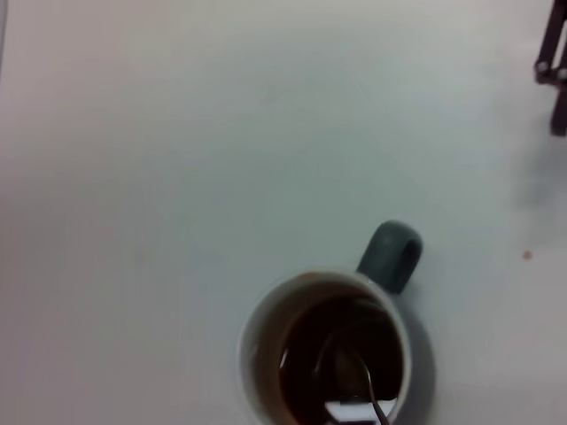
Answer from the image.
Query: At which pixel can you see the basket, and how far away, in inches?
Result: Not found.
